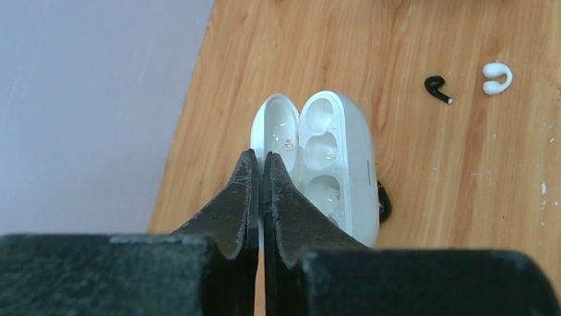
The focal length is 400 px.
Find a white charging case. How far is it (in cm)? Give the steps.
Position in the image: (317, 137)
Edge pixels: (263, 104), (377, 187)
Span in the image = sqrt((377 - 263)**2 + (187 - 104)**2) = 141 px
Physical span ~ 5.4 cm
Depth = focal length * physical span / span in the image = 400 * 5.4 / 141 = 15.3 cm
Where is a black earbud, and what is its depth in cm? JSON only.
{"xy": [434, 82], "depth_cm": 37.8}
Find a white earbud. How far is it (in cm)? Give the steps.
Position in the image: (494, 70)
Edge pixels: (497, 63), (497, 93)
Span in the image = 93 - 63 = 30 px
Physical span ~ 2.6 cm
Depth = focal length * physical span / span in the image = 400 * 2.6 / 30 = 34.7 cm
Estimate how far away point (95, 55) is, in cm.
54.2
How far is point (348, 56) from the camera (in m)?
0.463
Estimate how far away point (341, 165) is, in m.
0.148
